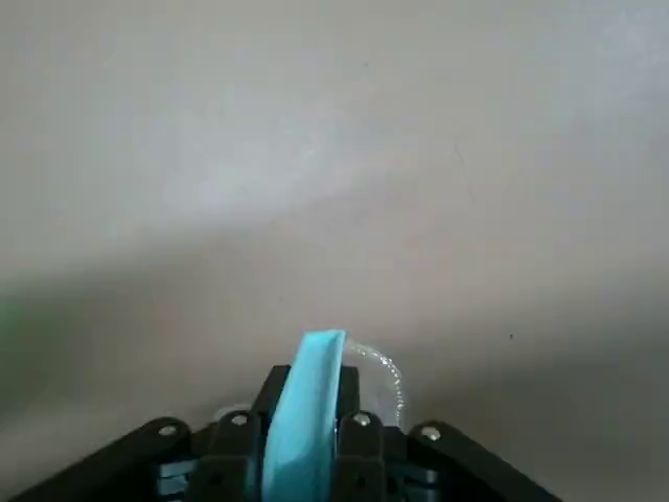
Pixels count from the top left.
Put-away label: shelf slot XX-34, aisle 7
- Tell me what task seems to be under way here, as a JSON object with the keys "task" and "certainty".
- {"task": "gripping or carrying a light blue item", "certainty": "medium"}
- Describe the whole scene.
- A black gripper with visible metal screws reaches in from the bottom of the view, with a light blue item between its jaws. Something clear and shiny with a curved edge shows just behind it. The rest of the view is a plain, pale greyish-beige surface with soft shadows and a faint green tint at the left edge.
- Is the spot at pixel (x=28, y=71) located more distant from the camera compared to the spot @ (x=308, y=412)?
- Yes.
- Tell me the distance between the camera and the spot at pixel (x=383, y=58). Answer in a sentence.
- The z-distance from the camera to the spot at pixel (x=383, y=58) is 39.3 cm.
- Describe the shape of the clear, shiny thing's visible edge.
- Its visible edge is curved, like part of a circle.
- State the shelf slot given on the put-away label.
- The shelf slot is XX-34.
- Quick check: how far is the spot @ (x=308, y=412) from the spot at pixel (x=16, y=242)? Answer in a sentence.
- distance from the spot @ (x=308, y=412) to the spot at pixel (x=16, y=242) is roughly 49.7 cm
